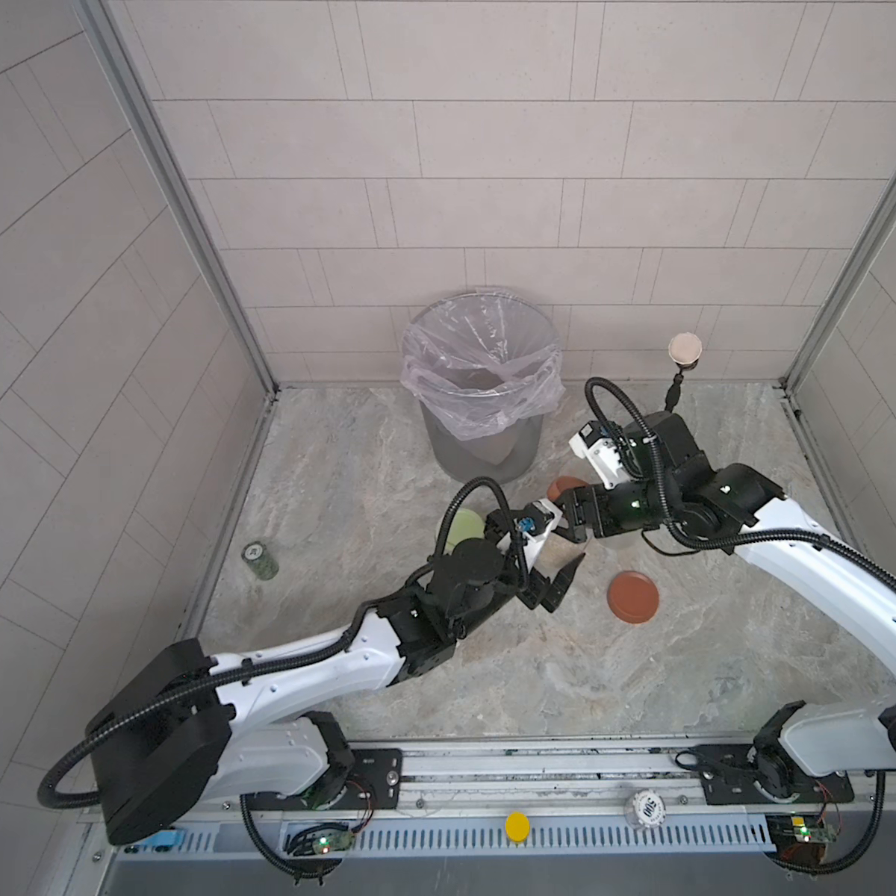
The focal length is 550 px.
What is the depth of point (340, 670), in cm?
50.7
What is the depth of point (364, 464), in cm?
108.6
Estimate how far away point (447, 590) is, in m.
0.567
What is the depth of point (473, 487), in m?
0.565
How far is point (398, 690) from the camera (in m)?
0.817
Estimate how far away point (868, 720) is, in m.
0.532
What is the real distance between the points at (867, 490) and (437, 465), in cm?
81.0
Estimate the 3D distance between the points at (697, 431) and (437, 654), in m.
0.771
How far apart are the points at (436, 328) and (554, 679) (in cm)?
60.7
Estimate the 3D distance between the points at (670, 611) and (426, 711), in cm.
41.2
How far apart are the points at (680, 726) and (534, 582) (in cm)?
34.3
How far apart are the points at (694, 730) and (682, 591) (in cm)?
20.9
